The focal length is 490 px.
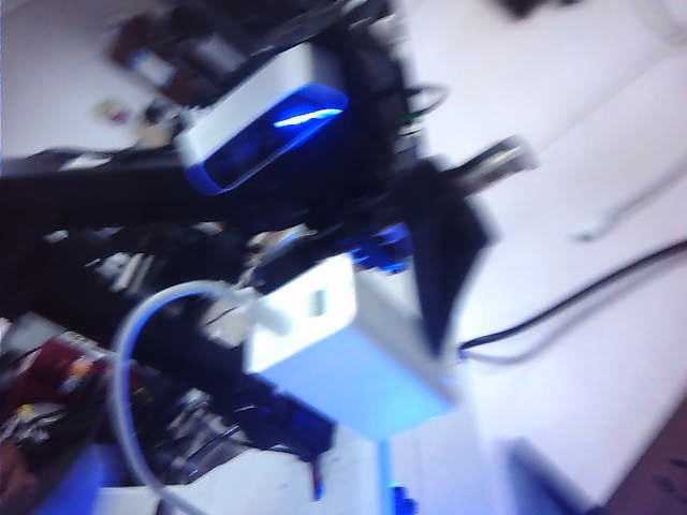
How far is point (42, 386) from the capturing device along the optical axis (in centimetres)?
236.9

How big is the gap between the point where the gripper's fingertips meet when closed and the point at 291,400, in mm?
465

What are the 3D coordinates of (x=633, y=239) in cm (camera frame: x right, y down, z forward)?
(22.3, -1.3, 38.6)

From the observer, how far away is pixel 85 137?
4781mm

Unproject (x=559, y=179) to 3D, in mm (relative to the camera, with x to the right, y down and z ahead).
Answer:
(208, -75, 486)

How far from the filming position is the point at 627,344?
13.62 inches

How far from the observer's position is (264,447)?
0.528 meters

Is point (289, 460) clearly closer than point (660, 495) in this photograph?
No

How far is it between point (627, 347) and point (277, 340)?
285 mm

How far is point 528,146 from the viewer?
1.819ft

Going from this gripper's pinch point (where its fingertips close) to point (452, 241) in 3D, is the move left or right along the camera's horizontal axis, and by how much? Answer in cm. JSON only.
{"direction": "right", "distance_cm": 5.8}

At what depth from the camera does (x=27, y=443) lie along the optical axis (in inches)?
79.19

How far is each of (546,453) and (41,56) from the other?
5.681 metres

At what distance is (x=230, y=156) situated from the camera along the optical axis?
9.15 inches

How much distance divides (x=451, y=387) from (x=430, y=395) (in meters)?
0.017

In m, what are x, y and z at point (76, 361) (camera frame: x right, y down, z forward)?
(-1.412, 0.545, 2.539)

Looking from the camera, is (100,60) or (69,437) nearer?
(69,437)

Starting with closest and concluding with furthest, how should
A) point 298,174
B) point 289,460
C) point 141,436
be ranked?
1. point 298,174
2. point 289,460
3. point 141,436

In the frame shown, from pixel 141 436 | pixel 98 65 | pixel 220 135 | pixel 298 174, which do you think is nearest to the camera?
pixel 220 135

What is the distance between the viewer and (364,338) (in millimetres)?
157

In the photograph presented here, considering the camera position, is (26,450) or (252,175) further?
(26,450)

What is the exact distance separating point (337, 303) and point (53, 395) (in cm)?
274.0

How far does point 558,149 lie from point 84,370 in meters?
2.682

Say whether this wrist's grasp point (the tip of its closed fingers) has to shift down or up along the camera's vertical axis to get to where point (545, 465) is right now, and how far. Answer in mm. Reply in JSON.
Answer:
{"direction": "down", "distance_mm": 111}

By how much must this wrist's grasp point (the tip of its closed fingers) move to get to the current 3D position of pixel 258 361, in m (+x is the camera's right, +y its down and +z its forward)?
(-0.023, -0.001, 0.073)

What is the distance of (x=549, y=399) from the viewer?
37.2 centimetres

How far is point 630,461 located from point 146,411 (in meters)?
2.282
